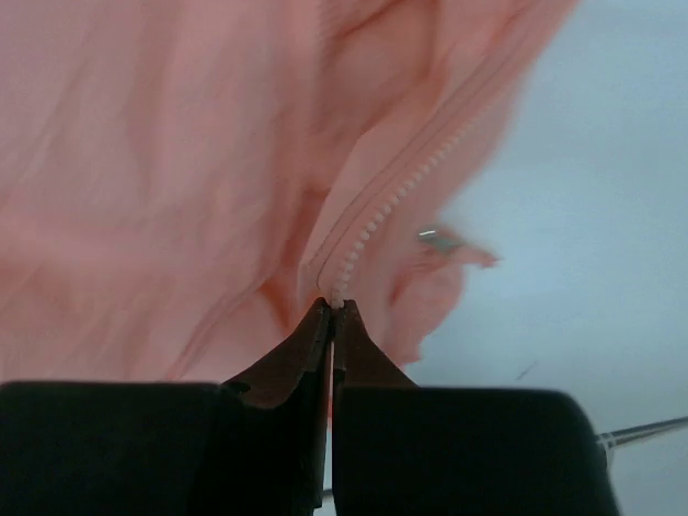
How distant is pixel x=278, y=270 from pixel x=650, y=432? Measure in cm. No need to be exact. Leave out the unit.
39
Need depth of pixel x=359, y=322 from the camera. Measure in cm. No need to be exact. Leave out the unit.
12
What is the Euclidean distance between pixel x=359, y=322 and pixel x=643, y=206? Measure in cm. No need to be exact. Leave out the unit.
29
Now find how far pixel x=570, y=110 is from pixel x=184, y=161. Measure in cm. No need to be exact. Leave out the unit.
23
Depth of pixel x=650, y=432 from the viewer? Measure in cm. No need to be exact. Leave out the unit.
39
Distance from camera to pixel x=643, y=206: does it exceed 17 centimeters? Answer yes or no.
yes
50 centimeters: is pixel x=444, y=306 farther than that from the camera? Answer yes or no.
no
